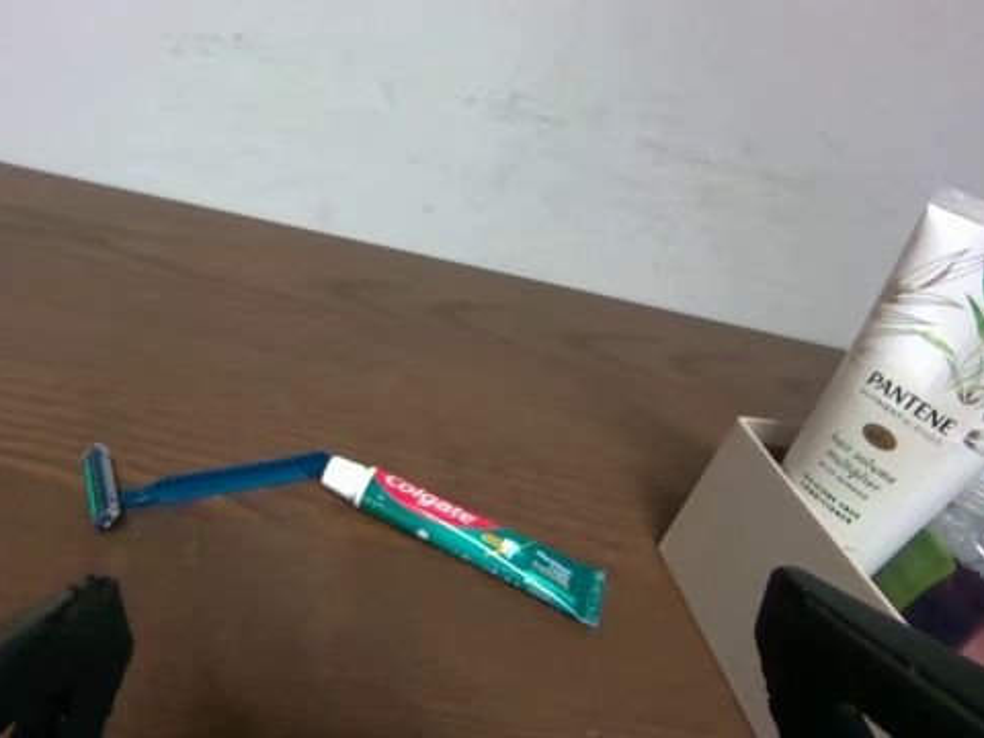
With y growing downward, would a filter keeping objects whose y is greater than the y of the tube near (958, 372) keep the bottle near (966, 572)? yes
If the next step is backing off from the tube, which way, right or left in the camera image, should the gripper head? left
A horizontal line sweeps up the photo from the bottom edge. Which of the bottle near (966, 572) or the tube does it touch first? the bottle
